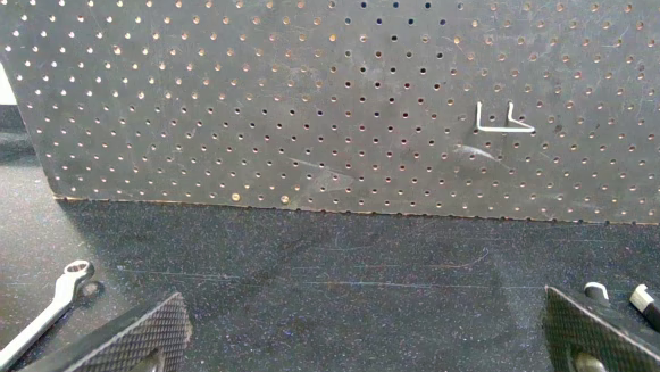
Q: Going 54 centimeters along the direction the fingers point: short of the pegboard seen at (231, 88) still?
(A) Yes
(B) No
A: B
Q: Along the approach direction, how far must the gripper still advance to reach the wrench?
(A) 10.8 centimeters
(B) 15.8 centimeters
A: B
Q: left/right distance from the fingertips to the pegboard
(A) right 13.0 centimeters
(B) left 13.0 centimeters
A: B
Q: Should the end effector go left or right so it's aligned with the wrench?
(A) right
(B) left
A: B
